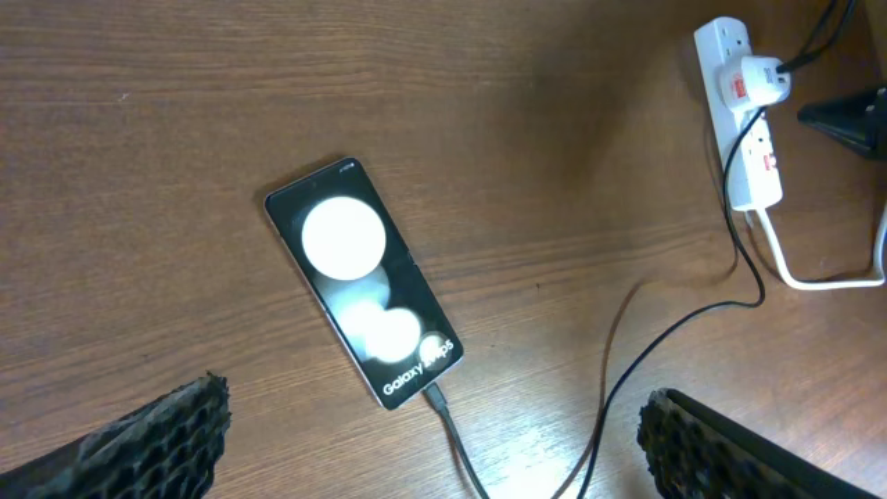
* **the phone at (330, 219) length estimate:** 166 millimeters
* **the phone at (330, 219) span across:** 70 millimeters
